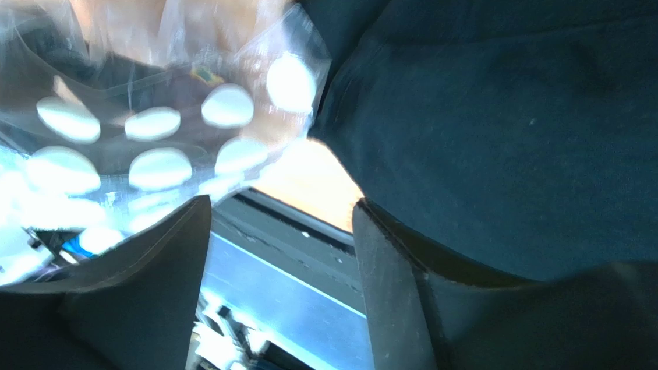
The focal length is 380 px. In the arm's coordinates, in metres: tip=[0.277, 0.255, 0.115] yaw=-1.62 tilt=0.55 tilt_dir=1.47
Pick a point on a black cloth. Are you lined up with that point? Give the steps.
Black cloth: at (485, 126)
Where the gripper would land: (359, 92)
Gap right in the picture ≈ 0.062 m
Gap up in the picture ≈ -0.003 m
Picture right, in the arm's axes = (cos(yaw), sin(yaw)) = (cos(-1.62), sin(-1.62)) = (-0.049, -0.999)
Picture up, in the arm's axes = (-sin(yaw), cos(yaw)) = (0.999, -0.049)
Move = gap right * picture right + gap up * picture up = 0.062 * (-0.049, -0.999) + (-0.003) * (0.999, -0.049) = (-0.006, -0.062) m
Target = tip + move = (0.277, 0.255) + (-0.006, -0.062) = (0.271, 0.193) m
Length of the move = sqrt((-0.006)^2 + (-0.062)^2) = 0.062 m
Lined up (within 0.02 m)? 0.062 >= 0.02, so no
